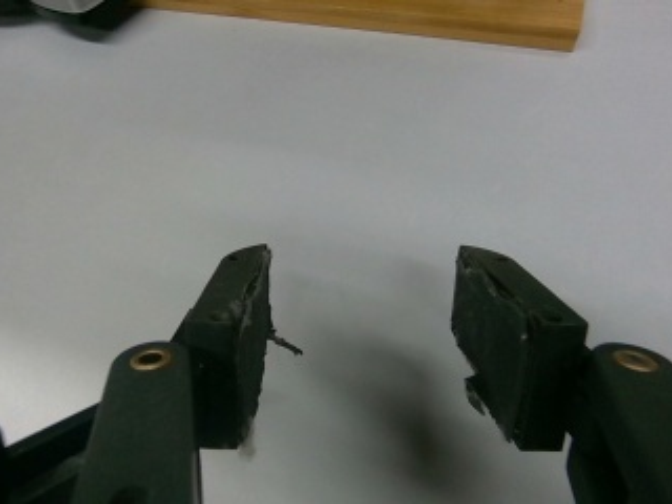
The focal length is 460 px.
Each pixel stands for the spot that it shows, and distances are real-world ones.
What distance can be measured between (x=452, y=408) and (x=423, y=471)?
0.017m

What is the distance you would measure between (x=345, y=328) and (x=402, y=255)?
30 millimetres

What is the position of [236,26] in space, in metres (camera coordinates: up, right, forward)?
(0.108, -0.047, 0.215)

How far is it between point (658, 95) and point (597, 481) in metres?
0.158

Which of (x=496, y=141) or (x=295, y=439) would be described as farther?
(x=496, y=141)

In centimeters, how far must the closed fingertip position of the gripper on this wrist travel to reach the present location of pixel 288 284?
3.6

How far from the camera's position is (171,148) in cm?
17.8

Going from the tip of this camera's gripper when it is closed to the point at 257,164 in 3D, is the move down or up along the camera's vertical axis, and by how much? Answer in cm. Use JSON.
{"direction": "up", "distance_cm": 3.9}

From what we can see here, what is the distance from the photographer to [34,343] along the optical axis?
141 millimetres

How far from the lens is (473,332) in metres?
0.089

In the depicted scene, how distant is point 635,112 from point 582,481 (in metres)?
0.146

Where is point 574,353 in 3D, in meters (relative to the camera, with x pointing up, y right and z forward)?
(-0.015, 0.036, 0.069)

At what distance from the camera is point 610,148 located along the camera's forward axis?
0.157 m

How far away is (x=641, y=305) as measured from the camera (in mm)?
128

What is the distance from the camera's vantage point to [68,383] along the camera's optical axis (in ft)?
0.435

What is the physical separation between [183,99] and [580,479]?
0.618ft

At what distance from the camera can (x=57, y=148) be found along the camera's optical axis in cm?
18.5

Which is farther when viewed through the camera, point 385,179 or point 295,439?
point 385,179

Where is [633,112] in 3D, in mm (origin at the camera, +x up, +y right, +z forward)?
(50, 105, 164)

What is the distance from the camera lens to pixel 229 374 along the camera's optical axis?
7.2 cm

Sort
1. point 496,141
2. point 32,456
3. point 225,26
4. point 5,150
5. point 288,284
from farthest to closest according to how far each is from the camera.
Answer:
point 225,26 → point 5,150 → point 496,141 → point 288,284 → point 32,456

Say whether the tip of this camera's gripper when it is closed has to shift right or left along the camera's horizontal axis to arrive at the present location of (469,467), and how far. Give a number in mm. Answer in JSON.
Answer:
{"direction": "right", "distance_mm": 27}

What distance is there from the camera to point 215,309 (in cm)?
7.5

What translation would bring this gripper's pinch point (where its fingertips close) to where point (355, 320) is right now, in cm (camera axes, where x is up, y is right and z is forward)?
(-1.4, 0.0, 2.2)

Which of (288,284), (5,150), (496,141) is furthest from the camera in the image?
(5,150)

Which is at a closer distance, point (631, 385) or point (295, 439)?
point (631, 385)

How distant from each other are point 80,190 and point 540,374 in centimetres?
17.0
